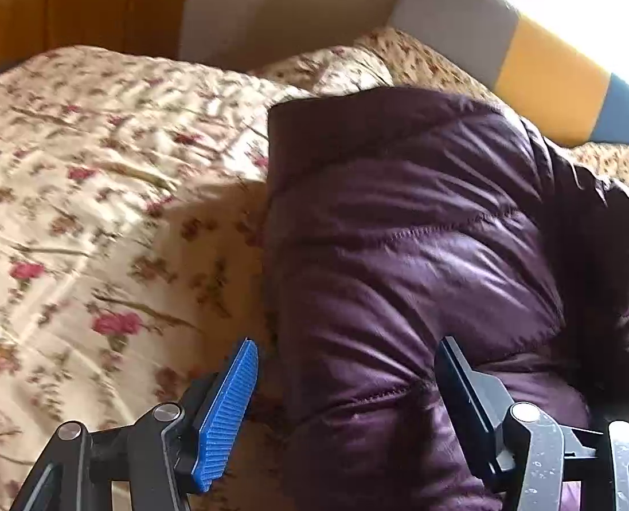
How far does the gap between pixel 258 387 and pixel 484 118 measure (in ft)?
0.636

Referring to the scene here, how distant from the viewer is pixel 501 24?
0.795m

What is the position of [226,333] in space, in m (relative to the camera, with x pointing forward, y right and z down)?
(0.197, -0.051, 0.044)

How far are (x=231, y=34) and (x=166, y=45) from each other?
32.3cm

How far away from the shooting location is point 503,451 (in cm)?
6.2

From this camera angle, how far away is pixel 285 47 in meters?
1.322

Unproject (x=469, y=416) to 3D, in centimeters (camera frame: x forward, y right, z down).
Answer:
(7.6, 3.8, 4.1)

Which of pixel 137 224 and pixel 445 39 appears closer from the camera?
pixel 137 224

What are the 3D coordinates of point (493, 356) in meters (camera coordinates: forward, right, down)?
(0.126, 0.072, 0.041)

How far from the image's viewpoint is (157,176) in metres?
0.285

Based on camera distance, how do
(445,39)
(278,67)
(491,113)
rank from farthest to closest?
(445,39), (278,67), (491,113)

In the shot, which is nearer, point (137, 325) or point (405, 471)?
point (405, 471)

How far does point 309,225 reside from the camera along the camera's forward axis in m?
0.168

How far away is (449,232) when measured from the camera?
149mm

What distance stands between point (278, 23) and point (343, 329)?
152.0 centimetres

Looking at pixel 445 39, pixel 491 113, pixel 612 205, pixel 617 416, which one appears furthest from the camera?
pixel 445 39

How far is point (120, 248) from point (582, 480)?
27.0cm

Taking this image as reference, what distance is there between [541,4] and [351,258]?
1481 millimetres

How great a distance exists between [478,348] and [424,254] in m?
0.045

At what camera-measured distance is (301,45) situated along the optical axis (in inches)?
51.16

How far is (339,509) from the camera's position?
0.307 feet

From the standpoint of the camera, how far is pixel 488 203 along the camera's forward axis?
0.156 metres

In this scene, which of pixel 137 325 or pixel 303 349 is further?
pixel 137 325
